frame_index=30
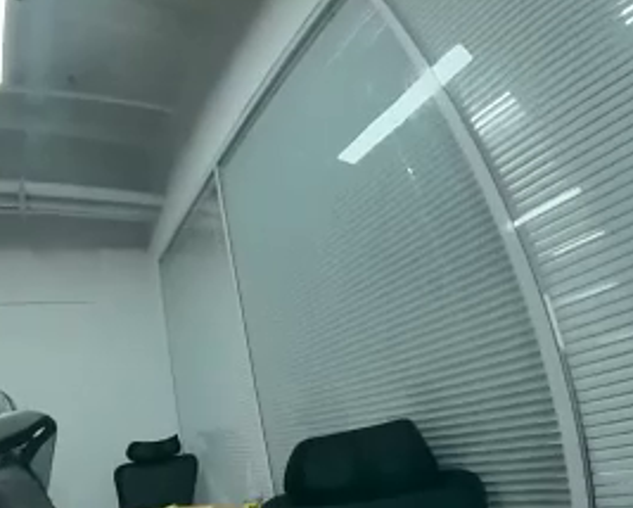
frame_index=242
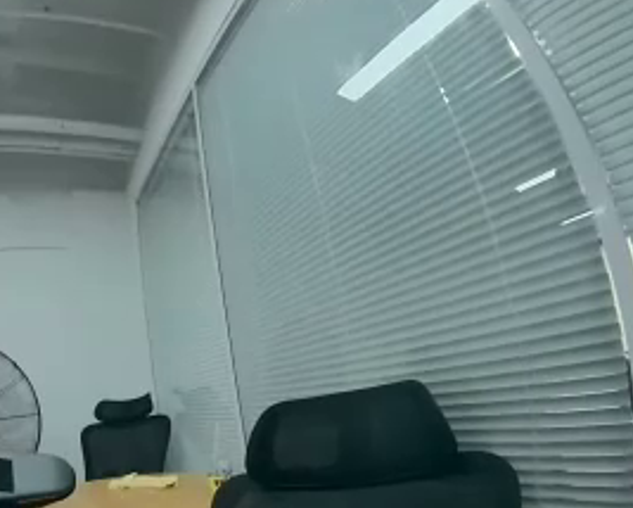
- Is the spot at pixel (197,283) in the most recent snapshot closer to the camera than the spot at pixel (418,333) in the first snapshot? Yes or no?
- no
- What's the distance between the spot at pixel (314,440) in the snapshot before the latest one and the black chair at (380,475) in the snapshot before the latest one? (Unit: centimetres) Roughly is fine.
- roughly 19 cm
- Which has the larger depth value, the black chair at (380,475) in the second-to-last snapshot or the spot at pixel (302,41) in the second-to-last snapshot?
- the spot at pixel (302,41) in the second-to-last snapshot
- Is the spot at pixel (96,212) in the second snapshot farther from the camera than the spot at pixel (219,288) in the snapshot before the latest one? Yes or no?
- yes
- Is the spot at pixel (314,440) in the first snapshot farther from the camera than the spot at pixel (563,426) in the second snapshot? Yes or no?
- yes
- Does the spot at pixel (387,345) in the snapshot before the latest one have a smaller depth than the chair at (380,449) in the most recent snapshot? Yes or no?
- no
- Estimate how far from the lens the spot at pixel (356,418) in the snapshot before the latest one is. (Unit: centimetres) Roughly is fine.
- roughly 95 cm
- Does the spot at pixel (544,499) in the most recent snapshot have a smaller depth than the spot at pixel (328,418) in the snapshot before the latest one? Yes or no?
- yes
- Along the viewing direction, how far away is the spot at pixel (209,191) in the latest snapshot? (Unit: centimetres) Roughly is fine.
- roughly 134 cm
